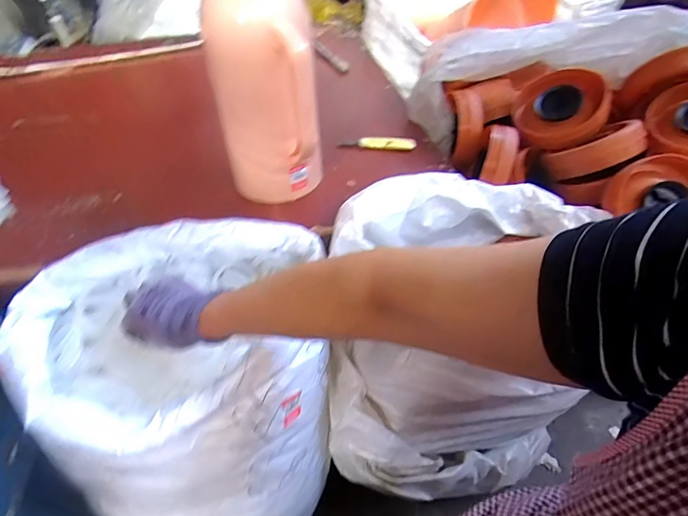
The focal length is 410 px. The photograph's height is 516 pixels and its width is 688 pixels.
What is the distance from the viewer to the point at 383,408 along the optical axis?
623mm

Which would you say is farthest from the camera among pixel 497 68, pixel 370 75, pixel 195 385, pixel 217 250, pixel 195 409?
pixel 370 75

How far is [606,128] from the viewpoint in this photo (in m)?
0.582

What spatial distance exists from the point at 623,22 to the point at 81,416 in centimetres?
77.8

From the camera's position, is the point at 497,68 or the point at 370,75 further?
the point at 370,75

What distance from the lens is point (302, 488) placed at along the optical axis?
23.35 inches

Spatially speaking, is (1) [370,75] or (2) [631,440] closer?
(2) [631,440]

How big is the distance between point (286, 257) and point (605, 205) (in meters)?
0.437

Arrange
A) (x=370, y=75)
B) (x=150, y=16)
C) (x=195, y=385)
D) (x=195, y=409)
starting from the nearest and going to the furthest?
1. (x=195, y=409)
2. (x=195, y=385)
3. (x=370, y=75)
4. (x=150, y=16)

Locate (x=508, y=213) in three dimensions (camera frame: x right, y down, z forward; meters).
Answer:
(0.245, -0.066, 0.609)

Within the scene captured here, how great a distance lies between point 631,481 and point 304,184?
1.779 ft

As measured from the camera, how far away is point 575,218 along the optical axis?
569 mm

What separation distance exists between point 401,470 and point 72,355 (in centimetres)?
48.1

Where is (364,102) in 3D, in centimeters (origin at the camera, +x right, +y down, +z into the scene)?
(4.9, -37.0, 97.4)

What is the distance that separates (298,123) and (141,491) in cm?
46.1

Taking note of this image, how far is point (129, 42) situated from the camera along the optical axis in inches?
46.23

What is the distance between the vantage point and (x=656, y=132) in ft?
1.675

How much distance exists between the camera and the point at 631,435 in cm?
22.5

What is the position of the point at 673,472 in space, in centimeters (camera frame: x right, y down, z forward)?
(15.7, 10.2, 19.4)

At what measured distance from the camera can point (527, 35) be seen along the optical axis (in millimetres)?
553

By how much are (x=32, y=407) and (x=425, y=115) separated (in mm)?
698

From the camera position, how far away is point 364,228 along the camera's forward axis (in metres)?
0.537

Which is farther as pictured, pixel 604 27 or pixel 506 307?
pixel 604 27
